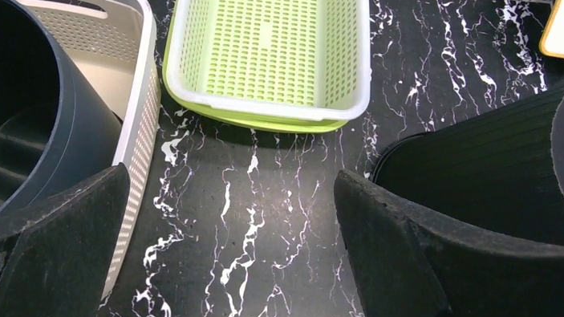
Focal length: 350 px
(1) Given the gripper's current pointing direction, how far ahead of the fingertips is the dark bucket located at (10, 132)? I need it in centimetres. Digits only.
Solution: 22.1
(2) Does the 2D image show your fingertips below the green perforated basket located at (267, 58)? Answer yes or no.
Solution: Yes
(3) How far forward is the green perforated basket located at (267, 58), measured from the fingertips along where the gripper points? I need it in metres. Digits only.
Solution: 0.373
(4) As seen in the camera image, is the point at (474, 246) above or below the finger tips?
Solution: Below
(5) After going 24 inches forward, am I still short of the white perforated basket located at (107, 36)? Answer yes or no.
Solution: No
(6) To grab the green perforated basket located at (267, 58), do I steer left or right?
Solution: right
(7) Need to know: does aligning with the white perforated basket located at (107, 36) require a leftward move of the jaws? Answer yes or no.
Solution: Yes
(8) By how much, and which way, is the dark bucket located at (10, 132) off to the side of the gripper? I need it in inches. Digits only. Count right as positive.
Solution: -12.2
